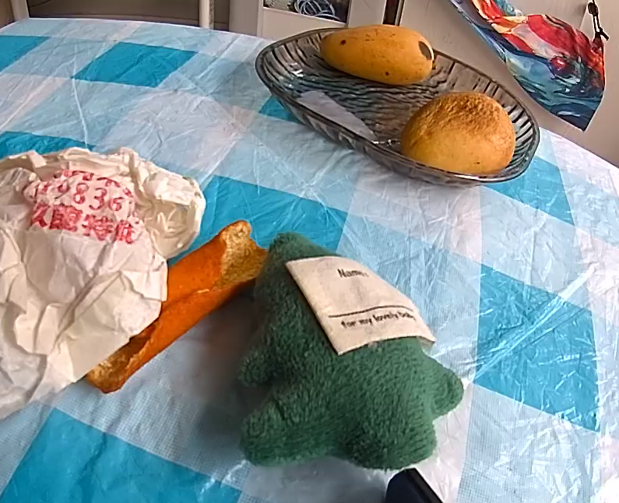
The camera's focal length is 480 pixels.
**What is the distance between the camera and the surface at x=169, y=78?**
~236 millimeters

**Guess how far the surface at x=226, y=398 is from the lens.**
~118 millimeters

**For this image, determine the depth of the surface at x=224, y=244.**
~131 millimeters

**How far back from the lens is the surface at x=11, y=376?**
~82 millimeters

